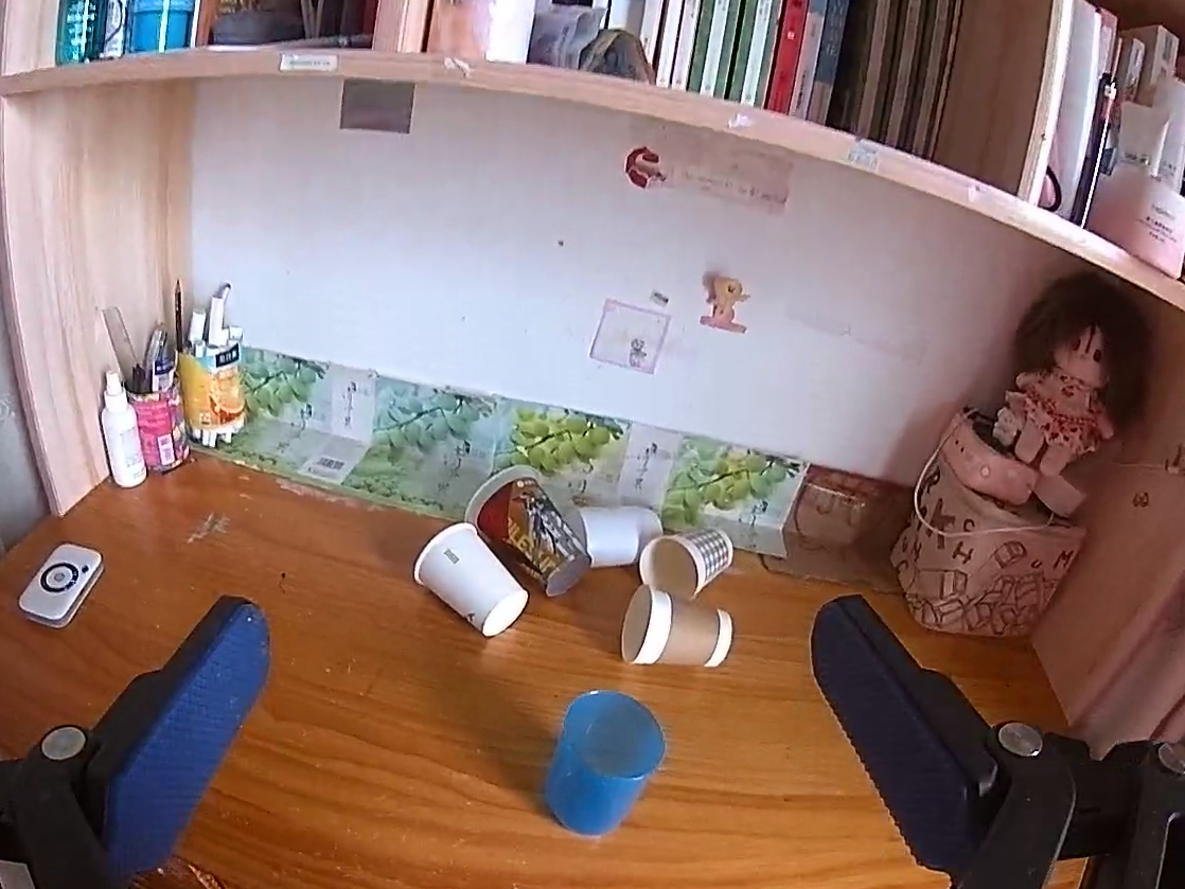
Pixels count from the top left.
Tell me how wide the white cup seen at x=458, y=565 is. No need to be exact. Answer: 2 inches.
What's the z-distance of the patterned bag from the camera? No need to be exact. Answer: 23 inches.
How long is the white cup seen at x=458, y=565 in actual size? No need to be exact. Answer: 4 inches.
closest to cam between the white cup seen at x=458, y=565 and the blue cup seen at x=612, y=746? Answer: The blue cup.
